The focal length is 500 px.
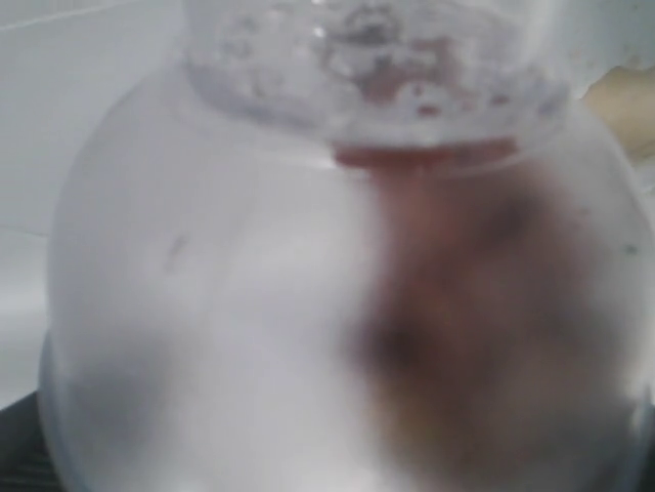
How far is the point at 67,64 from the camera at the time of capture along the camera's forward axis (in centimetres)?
33.4

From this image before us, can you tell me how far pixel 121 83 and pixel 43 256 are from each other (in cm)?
15.6

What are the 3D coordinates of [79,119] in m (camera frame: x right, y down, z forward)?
(-0.172, -0.072, 0.354)

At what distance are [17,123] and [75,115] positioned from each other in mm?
37

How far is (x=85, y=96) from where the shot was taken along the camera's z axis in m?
0.35

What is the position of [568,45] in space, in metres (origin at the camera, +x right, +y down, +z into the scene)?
(0.190, -0.140, 0.400)

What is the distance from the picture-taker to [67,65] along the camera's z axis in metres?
0.33

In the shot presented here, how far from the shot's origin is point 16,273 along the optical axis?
0.40 metres

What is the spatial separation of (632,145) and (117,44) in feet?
1.44

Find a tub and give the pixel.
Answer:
(206, 309)

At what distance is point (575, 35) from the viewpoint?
0.40m

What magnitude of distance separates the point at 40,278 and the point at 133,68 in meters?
0.19

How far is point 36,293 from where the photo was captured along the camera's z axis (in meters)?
0.41

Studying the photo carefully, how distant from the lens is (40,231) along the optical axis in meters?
0.39

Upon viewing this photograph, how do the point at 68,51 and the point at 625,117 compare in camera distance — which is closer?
the point at 68,51

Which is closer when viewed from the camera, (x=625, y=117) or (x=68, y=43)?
(x=68, y=43)

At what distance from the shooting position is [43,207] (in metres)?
0.38
